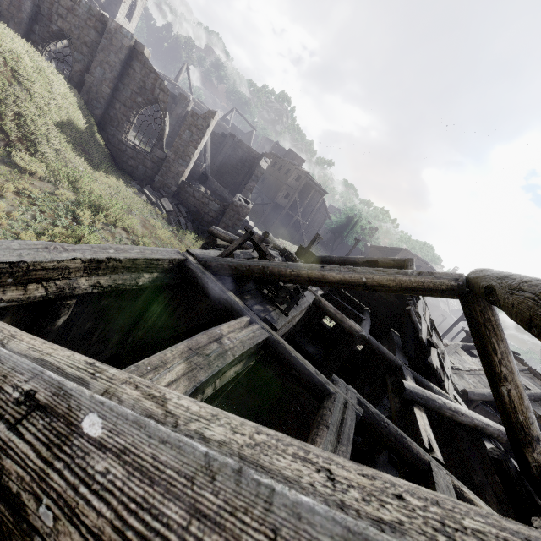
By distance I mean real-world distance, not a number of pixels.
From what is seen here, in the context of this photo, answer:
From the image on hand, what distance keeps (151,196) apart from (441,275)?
615 inches

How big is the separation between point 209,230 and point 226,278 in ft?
16.9

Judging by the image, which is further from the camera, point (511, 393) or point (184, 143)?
point (184, 143)

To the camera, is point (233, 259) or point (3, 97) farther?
point (3, 97)

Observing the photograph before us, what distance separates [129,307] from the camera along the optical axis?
19.1ft

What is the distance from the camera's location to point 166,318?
761 centimetres

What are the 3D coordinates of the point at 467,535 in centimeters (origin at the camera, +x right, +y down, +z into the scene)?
(33, 44, 45)

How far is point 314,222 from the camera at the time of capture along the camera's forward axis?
45625 millimetres

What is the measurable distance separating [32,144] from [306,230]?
38.2 m

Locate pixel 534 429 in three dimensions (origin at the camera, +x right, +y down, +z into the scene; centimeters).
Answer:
(399, 241, 409)

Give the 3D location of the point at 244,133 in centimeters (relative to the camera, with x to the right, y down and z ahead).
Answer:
(-486, -2574, 5100)

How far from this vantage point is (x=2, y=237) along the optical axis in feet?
24.3

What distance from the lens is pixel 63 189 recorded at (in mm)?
10664

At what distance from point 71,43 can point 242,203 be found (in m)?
12.2

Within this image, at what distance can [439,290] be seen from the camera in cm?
436

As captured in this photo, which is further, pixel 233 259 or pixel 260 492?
pixel 233 259

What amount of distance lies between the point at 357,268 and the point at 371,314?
974 centimetres

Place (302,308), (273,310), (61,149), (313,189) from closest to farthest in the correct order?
(273,310) < (302,308) < (61,149) < (313,189)

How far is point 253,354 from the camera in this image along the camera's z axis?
17.1ft

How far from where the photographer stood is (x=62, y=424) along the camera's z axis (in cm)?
68

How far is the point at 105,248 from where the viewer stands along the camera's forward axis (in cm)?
437

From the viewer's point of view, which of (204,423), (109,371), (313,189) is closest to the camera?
(204,423)

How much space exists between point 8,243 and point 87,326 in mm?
2387
